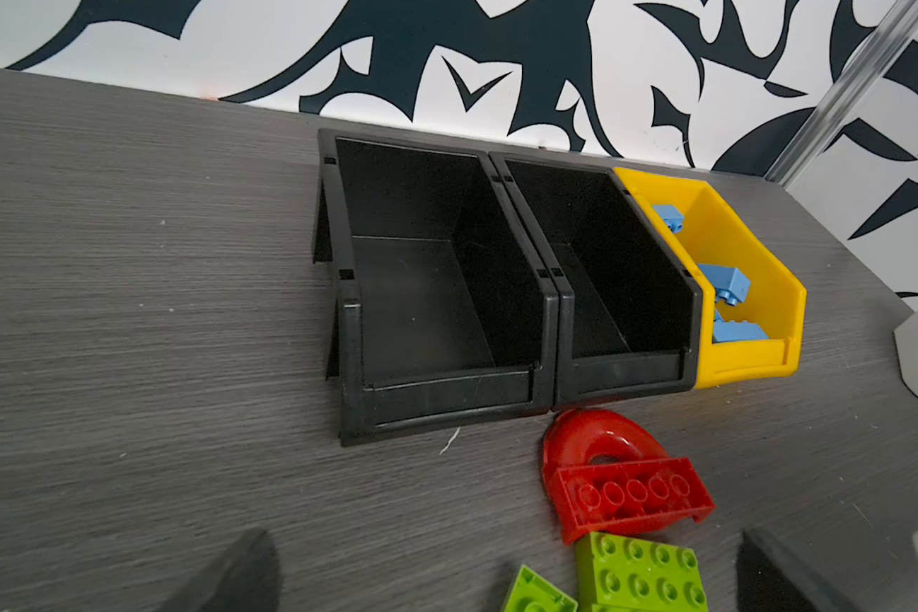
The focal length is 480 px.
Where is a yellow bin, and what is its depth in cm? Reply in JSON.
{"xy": [718, 241], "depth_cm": 44.3}
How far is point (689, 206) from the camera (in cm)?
47.1
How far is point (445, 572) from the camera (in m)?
0.237
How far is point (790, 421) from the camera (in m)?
0.403
